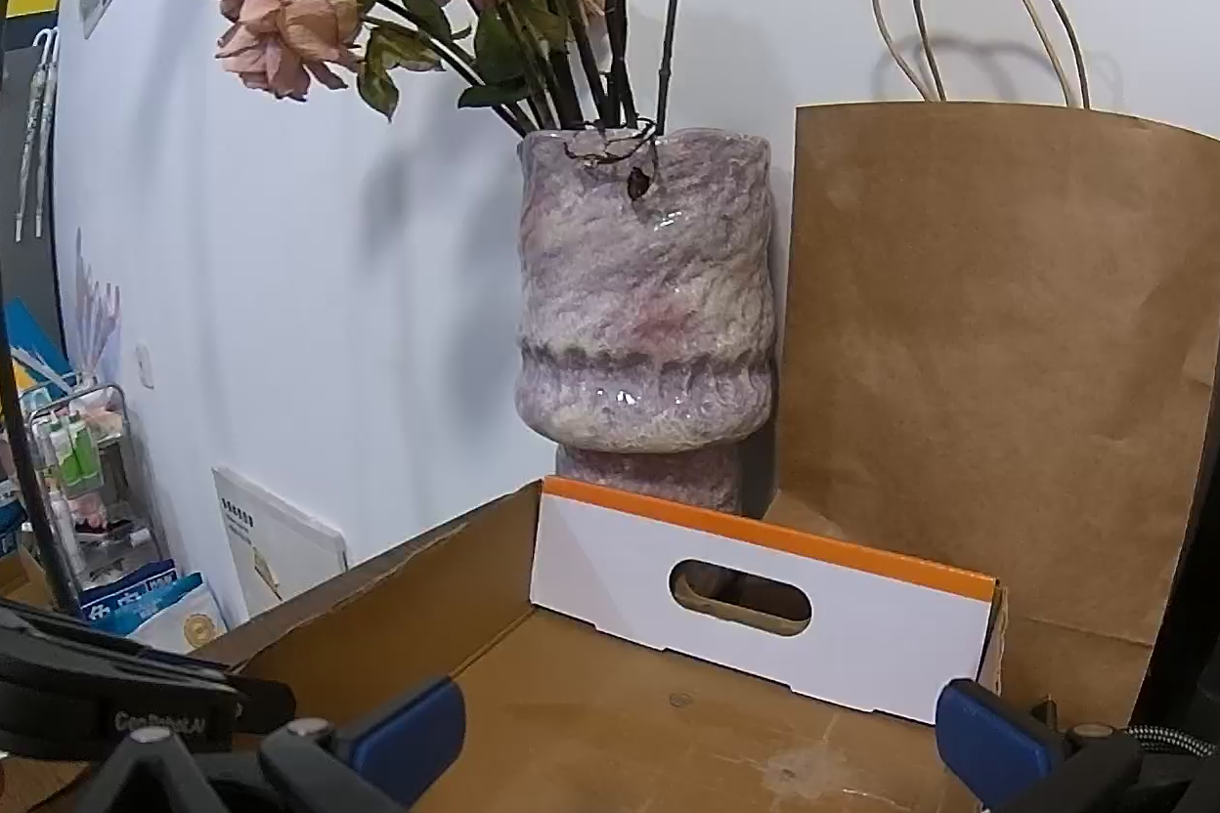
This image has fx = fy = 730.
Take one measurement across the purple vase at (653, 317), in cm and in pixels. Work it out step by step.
Physical size ~ 12.6 cm
Edges: (520, 315), (776, 319)
Size in the image = sqrt((776 - 520)**2 + (319 - 315)**2) = 256 px
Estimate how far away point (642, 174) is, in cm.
27.9
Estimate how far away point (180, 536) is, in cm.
126.2
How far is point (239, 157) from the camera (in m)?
0.708
